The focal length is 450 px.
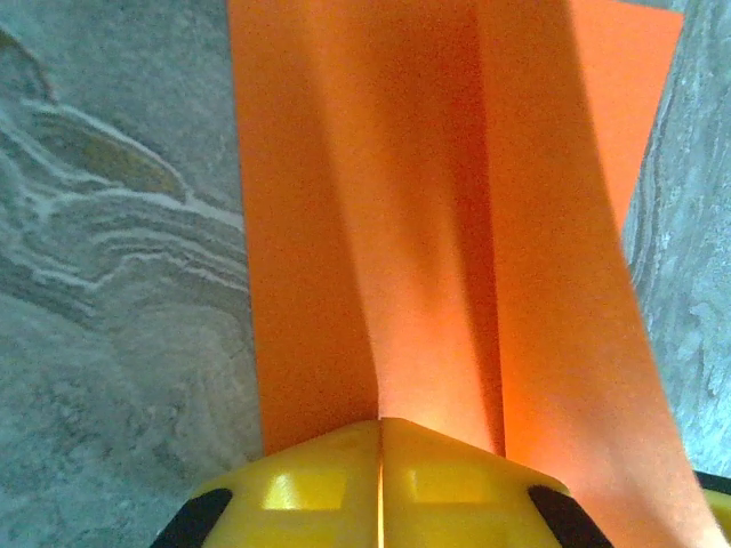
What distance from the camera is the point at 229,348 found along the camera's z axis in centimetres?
6.6

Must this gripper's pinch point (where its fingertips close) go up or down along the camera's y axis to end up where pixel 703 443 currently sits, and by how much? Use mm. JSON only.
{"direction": "down", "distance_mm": 74}

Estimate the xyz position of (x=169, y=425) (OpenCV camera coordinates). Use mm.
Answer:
(-29, 22, 65)

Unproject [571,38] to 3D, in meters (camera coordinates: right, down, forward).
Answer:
(0.038, -0.045, 0.084)

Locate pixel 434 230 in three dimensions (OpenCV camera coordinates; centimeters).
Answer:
(1.2, -0.8, 8.2)

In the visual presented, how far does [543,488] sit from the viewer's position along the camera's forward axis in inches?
2.46

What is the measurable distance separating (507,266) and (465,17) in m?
0.050

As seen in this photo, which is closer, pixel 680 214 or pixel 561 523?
pixel 561 523

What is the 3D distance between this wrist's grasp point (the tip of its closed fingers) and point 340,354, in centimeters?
2.6

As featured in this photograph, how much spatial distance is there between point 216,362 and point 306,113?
0.124 feet

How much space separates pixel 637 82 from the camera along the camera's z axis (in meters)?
0.100

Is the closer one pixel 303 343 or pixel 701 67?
pixel 303 343

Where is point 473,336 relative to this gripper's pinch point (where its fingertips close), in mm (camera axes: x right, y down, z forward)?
(21, -21, 7)

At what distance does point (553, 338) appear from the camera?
0.374 feet

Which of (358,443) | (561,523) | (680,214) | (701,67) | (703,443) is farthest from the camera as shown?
(703,443)

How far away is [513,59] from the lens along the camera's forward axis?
7.9cm

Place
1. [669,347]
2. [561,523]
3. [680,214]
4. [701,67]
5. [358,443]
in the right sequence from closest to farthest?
1. [561,523]
2. [358,443]
3. [701,67]
4. [680,214]
5. [669,347]

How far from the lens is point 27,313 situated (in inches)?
1.96

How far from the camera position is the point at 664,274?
0.148 m

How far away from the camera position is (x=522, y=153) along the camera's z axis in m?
0.088

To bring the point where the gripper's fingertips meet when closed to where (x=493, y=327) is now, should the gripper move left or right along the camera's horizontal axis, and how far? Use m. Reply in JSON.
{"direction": "right", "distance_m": 0.027}

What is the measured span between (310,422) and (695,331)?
18.7cm

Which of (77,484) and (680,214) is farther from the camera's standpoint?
(680,214)

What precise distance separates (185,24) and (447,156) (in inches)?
1.78

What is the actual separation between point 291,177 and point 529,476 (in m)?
0.055

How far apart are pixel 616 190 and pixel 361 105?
78 millimetres

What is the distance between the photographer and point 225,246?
60 millimetres
